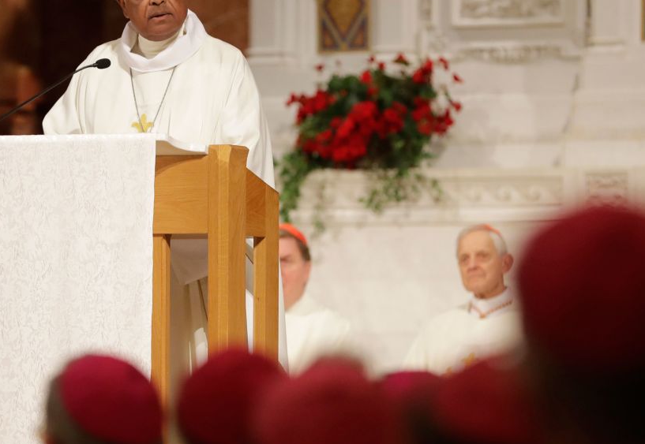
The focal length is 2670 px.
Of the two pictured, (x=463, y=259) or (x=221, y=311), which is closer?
(x=221, y=311)

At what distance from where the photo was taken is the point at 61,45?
17.7 meters

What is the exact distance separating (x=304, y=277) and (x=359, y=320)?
62.7 inches

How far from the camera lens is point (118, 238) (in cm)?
786

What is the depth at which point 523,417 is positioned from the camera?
2.81 metres

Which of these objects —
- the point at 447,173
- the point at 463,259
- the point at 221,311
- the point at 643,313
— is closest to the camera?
the point at 643,313

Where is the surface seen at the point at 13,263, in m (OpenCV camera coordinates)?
(-0.92, 0.12, 7.97)

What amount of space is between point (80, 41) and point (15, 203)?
1004 centimetres

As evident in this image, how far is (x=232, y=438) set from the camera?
3.35 metres

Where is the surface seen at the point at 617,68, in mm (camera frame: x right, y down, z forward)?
(1812, -945, 16360)

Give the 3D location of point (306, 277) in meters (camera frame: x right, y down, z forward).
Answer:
(-0.08, 0.28, 13.43)

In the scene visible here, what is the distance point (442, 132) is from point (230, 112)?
6.32 meters

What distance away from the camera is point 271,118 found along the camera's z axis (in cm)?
1750

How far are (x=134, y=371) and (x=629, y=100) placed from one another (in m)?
12.4

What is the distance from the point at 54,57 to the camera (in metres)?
17.6

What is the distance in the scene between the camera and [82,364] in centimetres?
374

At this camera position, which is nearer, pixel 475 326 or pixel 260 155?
pixel 260 155

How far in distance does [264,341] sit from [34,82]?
8.56 metres

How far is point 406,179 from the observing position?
49.4ft

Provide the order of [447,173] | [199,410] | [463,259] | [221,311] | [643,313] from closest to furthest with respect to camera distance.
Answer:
1. [643,313]
2. [199,410]
3. [221,311]
4. [463,259]
5. [447,173]

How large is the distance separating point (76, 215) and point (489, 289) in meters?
4.66

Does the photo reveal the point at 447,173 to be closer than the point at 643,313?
No

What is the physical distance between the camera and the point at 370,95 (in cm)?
1574
